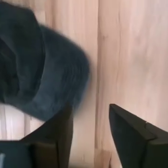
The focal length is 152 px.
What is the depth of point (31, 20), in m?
0.236
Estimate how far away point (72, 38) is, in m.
0.257
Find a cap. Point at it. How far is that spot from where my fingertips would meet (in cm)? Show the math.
Where the fingertips would meet: pixel (92, 111), depth ≈ 11.0 cm
Cap: pixel (37, 74), depth ≈ 23.5 cm
Forward = object depth − fingertip depth = 23.5 − 11.0 = 12.5 cm
Right of the fingertips ≈ -7.3 cm
Down from the fingertips ≈ -3.6 cm
Total distance = √(forward² + right² + down²) = √(12.5² + (-7.3)² + (-3.6)²) = 14.9 cm
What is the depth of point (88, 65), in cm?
24.0
